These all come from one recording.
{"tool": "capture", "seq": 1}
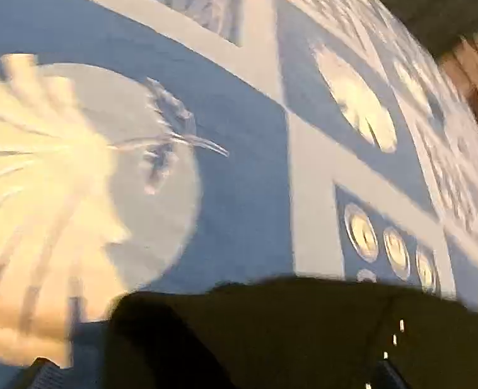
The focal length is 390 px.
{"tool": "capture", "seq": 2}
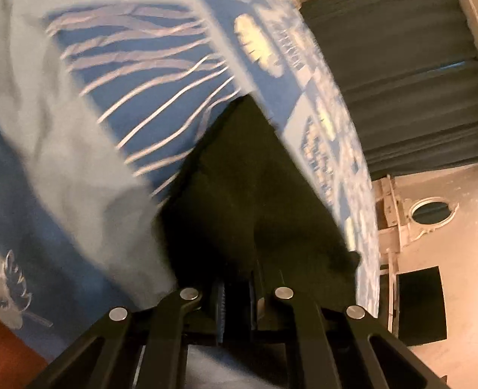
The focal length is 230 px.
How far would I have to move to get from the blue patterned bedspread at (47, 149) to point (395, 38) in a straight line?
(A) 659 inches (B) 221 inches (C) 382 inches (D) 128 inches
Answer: D
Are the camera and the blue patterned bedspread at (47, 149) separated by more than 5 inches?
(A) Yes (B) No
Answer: B
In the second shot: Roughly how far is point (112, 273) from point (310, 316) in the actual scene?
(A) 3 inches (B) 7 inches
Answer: A
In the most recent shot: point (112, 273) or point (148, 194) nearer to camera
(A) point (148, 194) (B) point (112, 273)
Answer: B
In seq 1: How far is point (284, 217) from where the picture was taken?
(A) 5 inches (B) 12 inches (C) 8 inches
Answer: C
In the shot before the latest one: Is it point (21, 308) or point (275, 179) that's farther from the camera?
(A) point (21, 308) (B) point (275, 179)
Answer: B
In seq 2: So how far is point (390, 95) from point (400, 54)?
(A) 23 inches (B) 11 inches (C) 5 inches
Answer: A
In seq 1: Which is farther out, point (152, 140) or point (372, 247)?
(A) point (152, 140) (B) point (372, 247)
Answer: B
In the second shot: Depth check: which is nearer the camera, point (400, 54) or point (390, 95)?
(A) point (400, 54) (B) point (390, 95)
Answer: A
